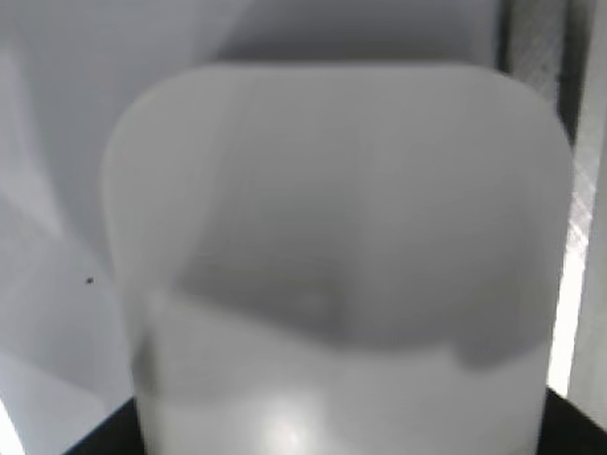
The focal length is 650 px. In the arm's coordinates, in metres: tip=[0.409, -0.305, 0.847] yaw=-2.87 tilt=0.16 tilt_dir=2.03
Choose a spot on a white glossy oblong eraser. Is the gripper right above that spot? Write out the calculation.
White glossy oblong eraser: pixel (337, 355)
Going straight down, the gripper lands at: (341, 427)
Error right in the image ≈ -0.001 m
Error up in the image ≈ 0.028 m
Image right, in the arm's axes = (cos(yaw), sin(yaw)) = (cos(-2.87), sin(-2.87)) = (-0.963, -0.268)
Image up, in the arm's axes = (-sin(yaw), cos(yaw)) = (0.268, -0.963)
Move = error right · image right + error up · image up = -0.001 · (-0.963, -0.268) + 0.028 · (0.268, -0.963) = (0.008, -0.027) m
Target = tip + move = (0.409, -0.305) + (0.008, -0.027) = (0.417, -0.332) m
Distance to move = √(0.008² + (-0.027)²) = 0.028 m
Lined up (within 0.02 m)? 0.028 ≥ 0.02, so no
